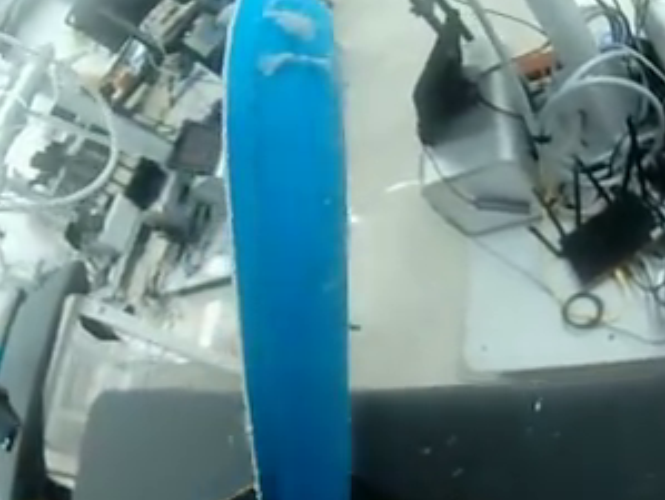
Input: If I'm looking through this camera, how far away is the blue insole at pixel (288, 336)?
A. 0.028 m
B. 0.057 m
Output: B.
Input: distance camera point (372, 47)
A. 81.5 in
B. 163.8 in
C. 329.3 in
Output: A.
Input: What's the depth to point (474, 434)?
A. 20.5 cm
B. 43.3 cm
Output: A.
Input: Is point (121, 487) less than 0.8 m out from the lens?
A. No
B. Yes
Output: B.
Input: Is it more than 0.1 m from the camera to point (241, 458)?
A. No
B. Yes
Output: B.
